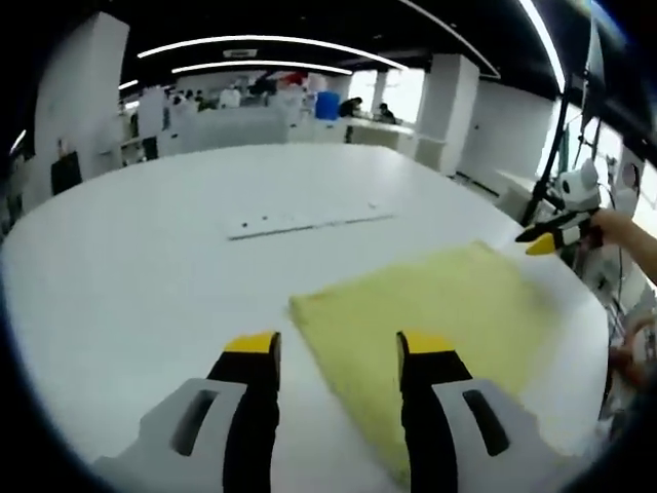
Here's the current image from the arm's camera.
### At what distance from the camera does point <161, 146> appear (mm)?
The depth is 1393mm.

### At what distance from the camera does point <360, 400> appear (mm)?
The depth is 136mm.

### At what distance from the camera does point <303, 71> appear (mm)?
The depth is 4888mm.

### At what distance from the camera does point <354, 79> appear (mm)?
The depth is 5363mm.

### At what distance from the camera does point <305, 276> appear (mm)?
The depth is 243mm.

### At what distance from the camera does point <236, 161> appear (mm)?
The depth is 561mm.

